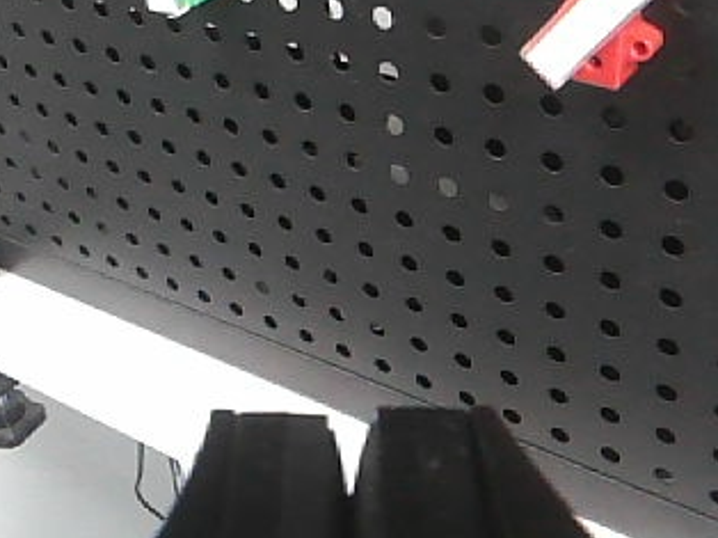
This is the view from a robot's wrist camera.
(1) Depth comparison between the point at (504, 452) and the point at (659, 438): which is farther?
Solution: The point at (659, 438).
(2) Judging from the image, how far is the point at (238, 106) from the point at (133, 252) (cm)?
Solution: 10.4 cm.
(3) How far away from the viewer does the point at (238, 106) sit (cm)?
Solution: 34.2 cm.
